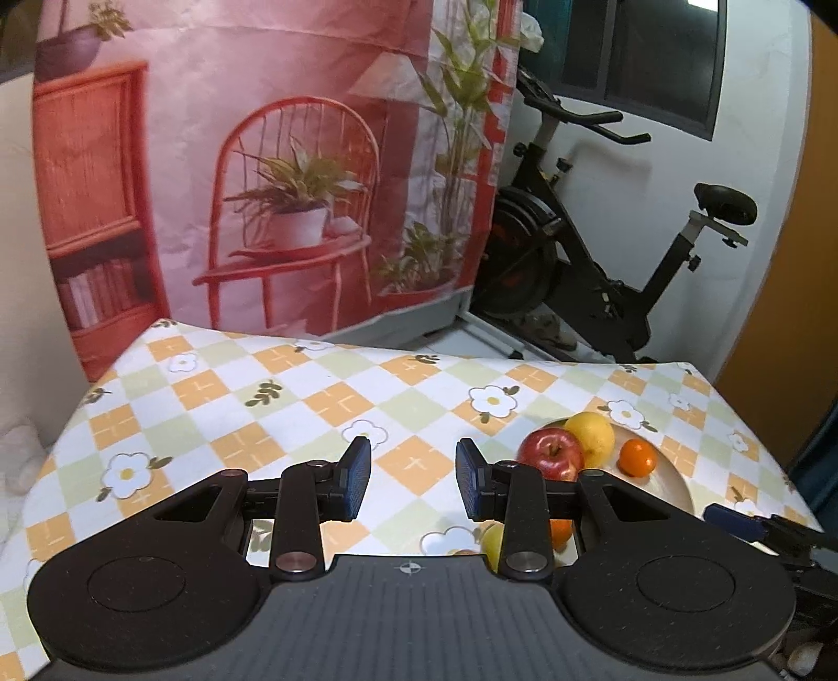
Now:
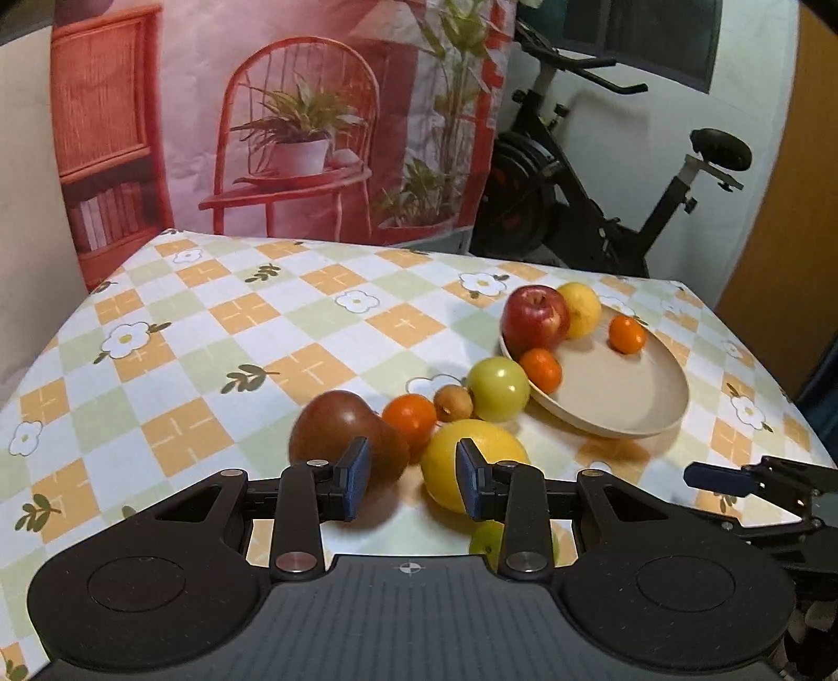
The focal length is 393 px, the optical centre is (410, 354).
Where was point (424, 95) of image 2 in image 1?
[425, 155]
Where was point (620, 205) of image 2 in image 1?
[623, 263]
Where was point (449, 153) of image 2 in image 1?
[450, 214]
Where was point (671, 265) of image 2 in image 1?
[672, 321]
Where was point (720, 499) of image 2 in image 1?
hidden
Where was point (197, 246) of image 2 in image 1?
[192, 349]
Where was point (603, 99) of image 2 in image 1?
[604, 149]
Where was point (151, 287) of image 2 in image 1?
[146, 401]
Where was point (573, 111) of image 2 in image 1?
[574, 163]
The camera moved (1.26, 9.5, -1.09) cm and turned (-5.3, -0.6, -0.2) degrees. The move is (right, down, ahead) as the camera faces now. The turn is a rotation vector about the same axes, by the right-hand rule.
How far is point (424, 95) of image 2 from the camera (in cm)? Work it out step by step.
In image 1: (425, 155)
Lens distortion: too large to triangulate
Depth by eye ~ 89.2 cm
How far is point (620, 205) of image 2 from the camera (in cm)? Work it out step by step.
In image 1: (623, 263)
Lens distortion: too large to triangulate
Depth by eye ~ 125.8 cm
